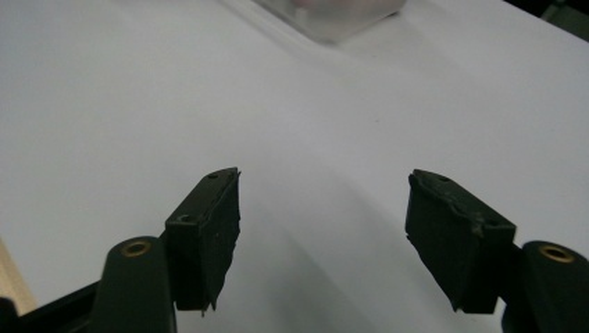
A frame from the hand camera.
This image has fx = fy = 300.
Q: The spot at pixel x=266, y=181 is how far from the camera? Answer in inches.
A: roughly 6.4 in
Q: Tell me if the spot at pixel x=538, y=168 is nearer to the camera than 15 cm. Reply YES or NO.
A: NO
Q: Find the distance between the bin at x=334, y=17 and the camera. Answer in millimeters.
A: roughly 248 mm
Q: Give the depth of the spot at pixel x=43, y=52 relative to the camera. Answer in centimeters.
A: roughly 19.7 cm
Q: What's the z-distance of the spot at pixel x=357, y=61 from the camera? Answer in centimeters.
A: roughly 24.1 cm
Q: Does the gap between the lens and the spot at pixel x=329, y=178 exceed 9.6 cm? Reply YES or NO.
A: YES
